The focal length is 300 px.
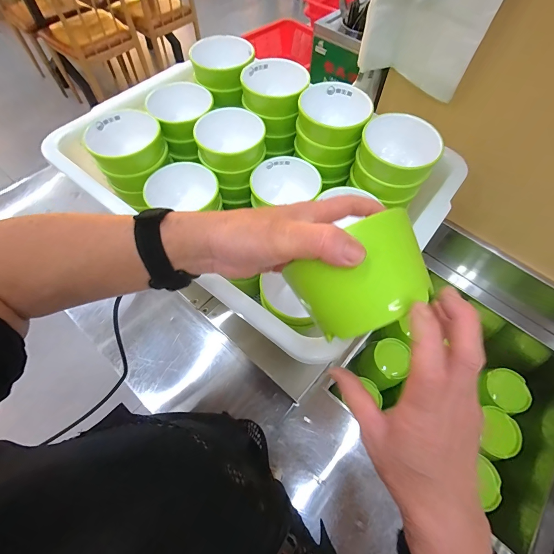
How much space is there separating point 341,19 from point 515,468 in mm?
1082

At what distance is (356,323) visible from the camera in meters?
0.219

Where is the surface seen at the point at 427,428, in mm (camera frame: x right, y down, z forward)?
(98, 99, 197)

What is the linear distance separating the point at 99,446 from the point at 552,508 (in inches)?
26.25

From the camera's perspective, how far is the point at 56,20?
1.781 meters

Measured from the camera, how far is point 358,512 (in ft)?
1.504

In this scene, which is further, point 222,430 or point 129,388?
point 129,388

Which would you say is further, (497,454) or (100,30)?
(100,30)

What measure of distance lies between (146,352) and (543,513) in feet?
2.328

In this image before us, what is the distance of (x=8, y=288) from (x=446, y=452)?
0.346 meters

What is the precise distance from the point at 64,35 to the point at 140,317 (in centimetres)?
214.5

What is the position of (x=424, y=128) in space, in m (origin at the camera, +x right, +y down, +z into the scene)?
(0.204, -0.205, 0.419)

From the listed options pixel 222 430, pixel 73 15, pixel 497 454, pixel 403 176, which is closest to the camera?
pixel 222 430

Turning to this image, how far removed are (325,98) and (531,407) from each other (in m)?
0.732

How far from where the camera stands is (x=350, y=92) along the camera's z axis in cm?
47.7

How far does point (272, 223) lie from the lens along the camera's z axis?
0.208 meters

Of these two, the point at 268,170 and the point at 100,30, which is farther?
the point at 100,30

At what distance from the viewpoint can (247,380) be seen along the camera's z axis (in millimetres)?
554

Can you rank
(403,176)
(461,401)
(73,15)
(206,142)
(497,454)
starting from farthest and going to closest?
(73,15) > (497,454) > (206,142) > (403,176) > (461,401)

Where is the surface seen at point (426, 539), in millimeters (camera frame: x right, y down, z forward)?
(102, 179, 206)

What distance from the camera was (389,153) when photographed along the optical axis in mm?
452

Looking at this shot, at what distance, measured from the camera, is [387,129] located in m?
0.437

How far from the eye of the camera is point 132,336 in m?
0.583
